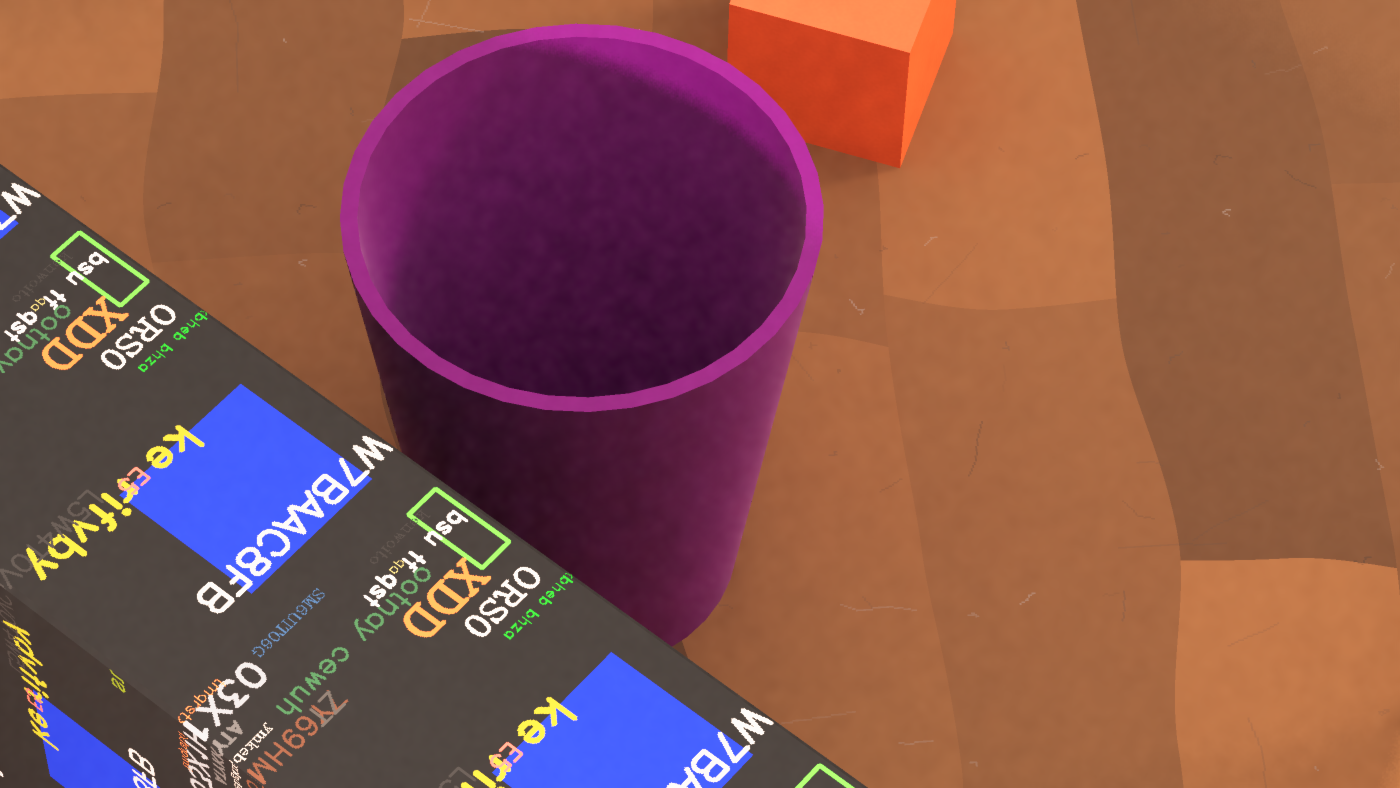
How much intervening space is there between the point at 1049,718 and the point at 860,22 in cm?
14.7

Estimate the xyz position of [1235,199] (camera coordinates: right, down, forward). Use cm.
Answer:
(10.9, -4.0, 93.5)

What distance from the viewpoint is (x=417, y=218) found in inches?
32.73

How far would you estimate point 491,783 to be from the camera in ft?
2.134

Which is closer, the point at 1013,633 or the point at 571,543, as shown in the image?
the point at 571,543

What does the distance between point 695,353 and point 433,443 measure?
80 mm

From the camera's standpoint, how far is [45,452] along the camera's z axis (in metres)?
0.681

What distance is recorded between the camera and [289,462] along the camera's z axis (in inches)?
26.80

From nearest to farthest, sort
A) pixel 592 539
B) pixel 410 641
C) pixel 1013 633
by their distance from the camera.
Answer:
1. pixel 410 641
2. pixel 592 539
3. pixel 1013 633

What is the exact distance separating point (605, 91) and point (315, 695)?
202mm

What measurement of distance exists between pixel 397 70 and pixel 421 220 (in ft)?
0.404

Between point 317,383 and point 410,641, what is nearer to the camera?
point 410,641

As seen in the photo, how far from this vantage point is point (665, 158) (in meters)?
0.839

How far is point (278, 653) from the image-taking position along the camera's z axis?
2.172ft

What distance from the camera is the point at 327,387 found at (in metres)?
0.905

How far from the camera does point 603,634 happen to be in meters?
0.665

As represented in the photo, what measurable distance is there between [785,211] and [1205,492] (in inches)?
4.95

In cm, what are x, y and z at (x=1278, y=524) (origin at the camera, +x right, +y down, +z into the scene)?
(11.2, 2.5, 89.0)

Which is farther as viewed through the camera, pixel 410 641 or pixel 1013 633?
pixel 1013 633

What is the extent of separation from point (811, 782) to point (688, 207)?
0.214m

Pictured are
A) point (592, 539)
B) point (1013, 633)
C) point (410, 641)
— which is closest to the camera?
point (410, 641)

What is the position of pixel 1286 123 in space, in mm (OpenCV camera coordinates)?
(121, -56, 946)

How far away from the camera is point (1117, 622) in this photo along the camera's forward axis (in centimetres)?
87.7
